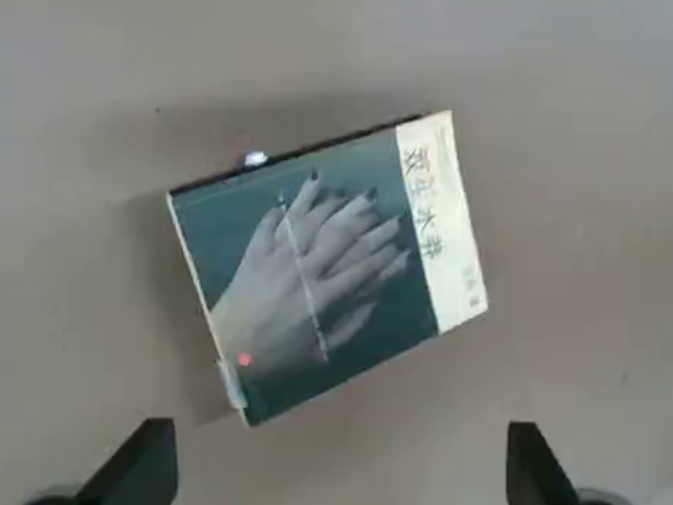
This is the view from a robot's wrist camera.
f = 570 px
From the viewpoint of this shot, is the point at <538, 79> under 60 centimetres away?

yes

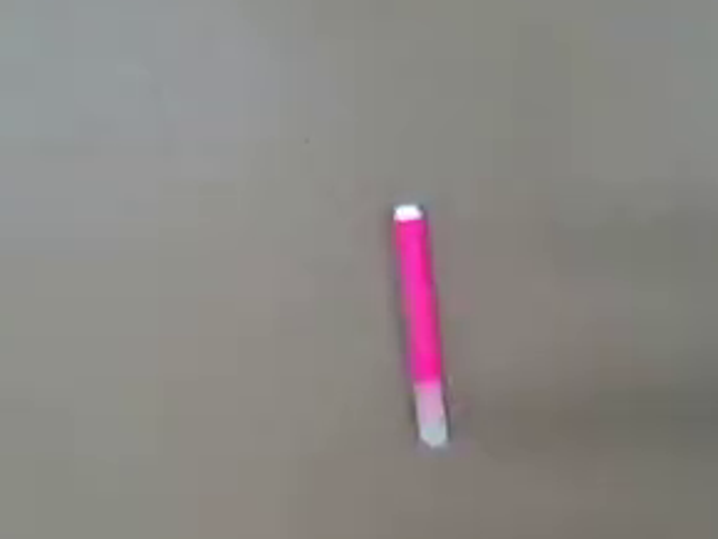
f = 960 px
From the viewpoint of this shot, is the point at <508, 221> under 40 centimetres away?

no

